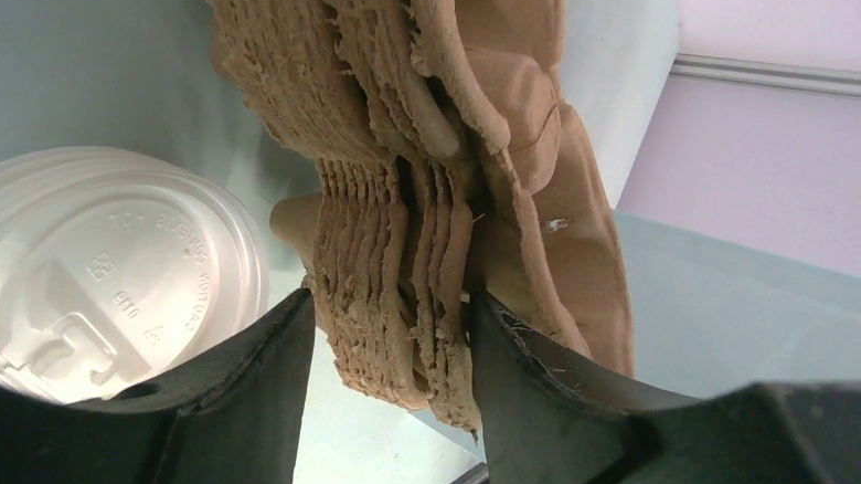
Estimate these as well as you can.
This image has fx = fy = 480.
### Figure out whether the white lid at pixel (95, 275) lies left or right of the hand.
Should be left.

